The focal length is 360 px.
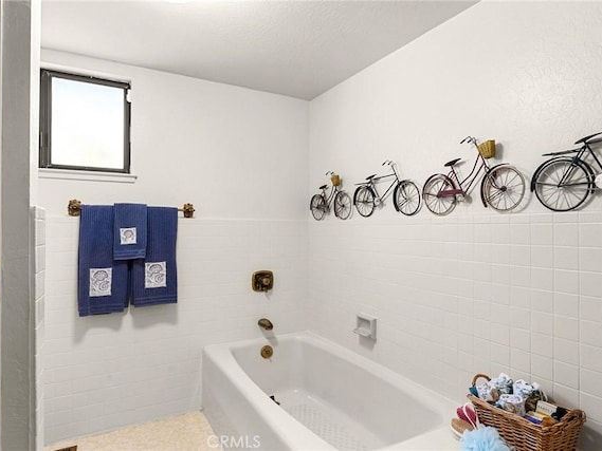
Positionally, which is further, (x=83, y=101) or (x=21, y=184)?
(x=83, y=101)

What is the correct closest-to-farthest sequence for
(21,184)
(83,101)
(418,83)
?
(21,184) < (418,83) < (83,101)

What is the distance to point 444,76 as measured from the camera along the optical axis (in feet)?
6.14

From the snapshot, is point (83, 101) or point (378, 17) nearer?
point (378, 17)

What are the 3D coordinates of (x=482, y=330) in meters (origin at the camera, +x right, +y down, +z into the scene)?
(0.86, 0.50, 1.67)

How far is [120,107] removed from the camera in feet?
8.24

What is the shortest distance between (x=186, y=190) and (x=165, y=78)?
805mm

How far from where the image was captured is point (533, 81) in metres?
1.48

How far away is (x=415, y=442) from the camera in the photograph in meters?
1.50

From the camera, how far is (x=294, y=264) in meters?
3.02

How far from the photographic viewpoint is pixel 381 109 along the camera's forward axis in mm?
2311

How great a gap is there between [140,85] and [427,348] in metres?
2.50

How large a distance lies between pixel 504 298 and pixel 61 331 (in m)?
2.51

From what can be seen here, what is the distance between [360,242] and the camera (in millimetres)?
2487

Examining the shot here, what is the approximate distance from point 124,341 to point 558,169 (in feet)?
8.64

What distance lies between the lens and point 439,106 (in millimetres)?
1905

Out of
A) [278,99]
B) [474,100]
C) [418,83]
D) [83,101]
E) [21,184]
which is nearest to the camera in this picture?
[21,184]

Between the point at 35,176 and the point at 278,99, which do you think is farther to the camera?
the point at 278,99

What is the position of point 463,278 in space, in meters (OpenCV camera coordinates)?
(0.81, 0.26, 1.76)

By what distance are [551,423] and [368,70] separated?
216cm

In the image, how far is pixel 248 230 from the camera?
2.84m

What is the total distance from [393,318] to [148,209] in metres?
1.76

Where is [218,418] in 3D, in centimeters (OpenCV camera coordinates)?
(-52, 123, 229)
